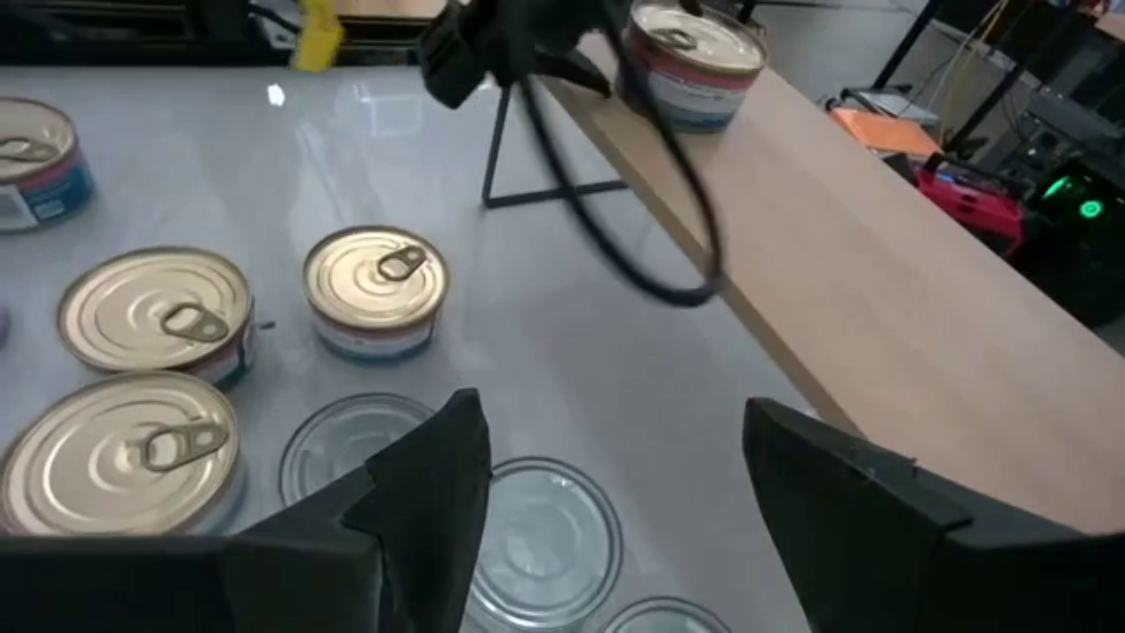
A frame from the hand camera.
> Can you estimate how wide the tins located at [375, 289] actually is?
8.2 centimeters.
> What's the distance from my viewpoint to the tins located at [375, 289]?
34.5 centimeters.
